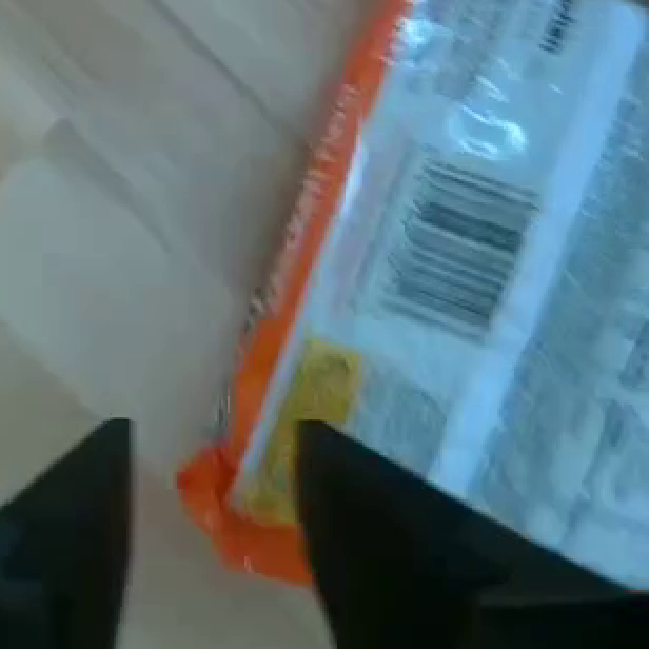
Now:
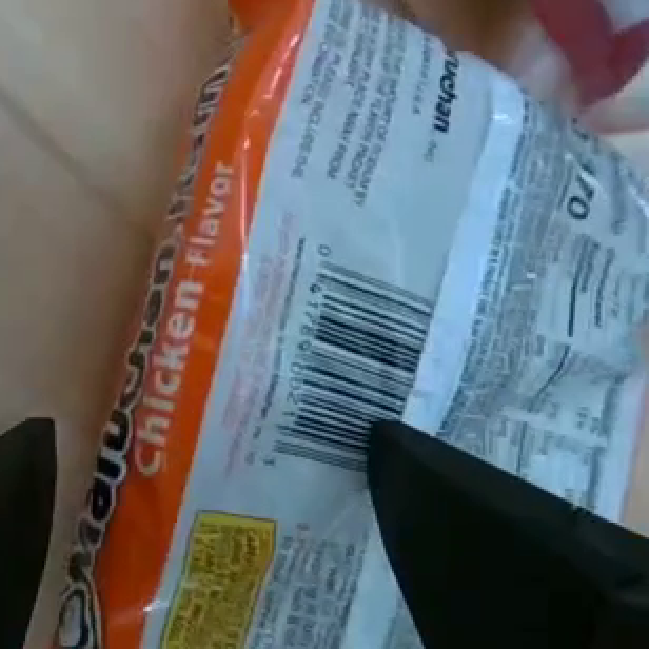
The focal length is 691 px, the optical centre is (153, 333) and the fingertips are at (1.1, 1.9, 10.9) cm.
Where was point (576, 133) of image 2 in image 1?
out of view
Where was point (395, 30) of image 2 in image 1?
out of view
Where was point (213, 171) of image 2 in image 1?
[342, 92]
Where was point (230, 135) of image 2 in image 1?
[359, 67]
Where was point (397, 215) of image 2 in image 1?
[501, 123]
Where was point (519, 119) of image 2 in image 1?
[641, 38]
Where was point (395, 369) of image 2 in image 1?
[494, 249]
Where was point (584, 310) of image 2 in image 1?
out of view
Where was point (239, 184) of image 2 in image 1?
[359, 100]
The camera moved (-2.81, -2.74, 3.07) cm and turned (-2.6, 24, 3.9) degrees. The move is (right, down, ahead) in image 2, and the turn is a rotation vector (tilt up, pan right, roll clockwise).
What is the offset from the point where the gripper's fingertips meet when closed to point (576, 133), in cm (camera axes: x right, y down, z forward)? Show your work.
Match in image 1: out of view, so can't triangulate
Estimated depth ≈ 11.9 cm
Right of the camera = (x − centre x) × depth ÷ focal length = (576 − 153) × 11.9 ÷ 691 = 7.3 cm
Down from the camera = (y − centre y) × depth ÷ focal length = (133 − 333) × 11.9 ÷ 691 = -3.4 cm
Offset = (right, down, depth) − fingertips = (7.3, -3.4, 11.9) − (1.1, 1.9, 10.9) = (6.2, -5.3, 1.0) cm
Is that point where the fingertips would close? no
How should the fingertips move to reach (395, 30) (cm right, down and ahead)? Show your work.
Match in image 1: out of view, so can't triangulate
Estimated depth ≈ 10.3 cm
Right of the camera = (x − centre x) × depth ÷ focal length = (395 − 153) × 10.3 ÷ 691 = 3.6 cm
Down from the camera = (y − centre y) × depth ÷ focal length = (30 − 333) × 10.3 ÷ 691 = -4.5 cm
Offset = (right, down, depth) − fingertips = (3.6, -4.5, 10.3) − (1.1, 1.9, 10.9) = (2.5, -6.4, -0.6) cm
Is that point where the fingertips would close? no
